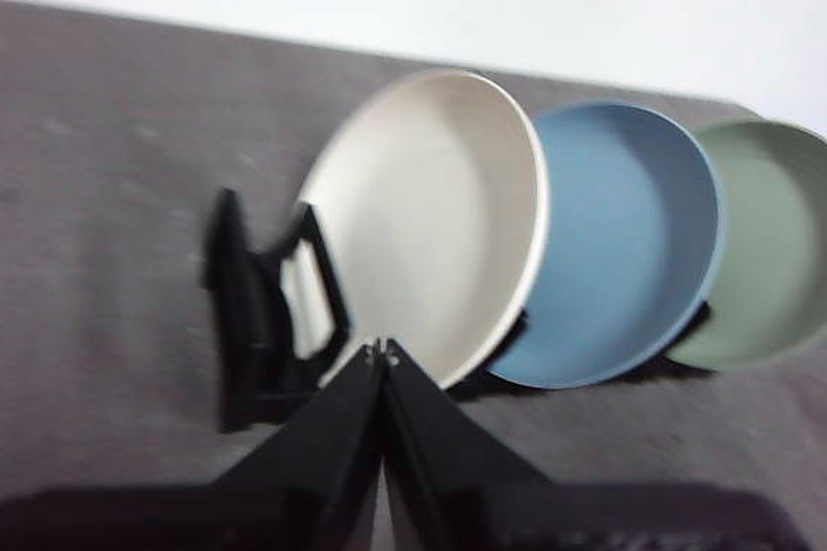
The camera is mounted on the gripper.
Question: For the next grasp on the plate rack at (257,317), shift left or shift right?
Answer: left

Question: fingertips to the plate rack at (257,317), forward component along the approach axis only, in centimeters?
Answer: 18.3 centimeters

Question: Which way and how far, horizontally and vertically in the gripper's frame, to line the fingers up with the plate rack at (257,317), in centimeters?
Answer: left by 6.4 centimeters, down by 8.8 centimeters

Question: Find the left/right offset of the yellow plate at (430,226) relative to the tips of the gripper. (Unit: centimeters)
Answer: right by 3.1 centimeters

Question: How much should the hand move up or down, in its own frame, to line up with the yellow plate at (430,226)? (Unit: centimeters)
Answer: down by 6.5 centimeters

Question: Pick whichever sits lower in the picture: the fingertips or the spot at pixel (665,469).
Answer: the spot at pixel (665,469)

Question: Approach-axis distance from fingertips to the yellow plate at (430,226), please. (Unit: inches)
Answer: 10.2 inches

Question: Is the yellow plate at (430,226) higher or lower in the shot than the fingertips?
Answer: higher

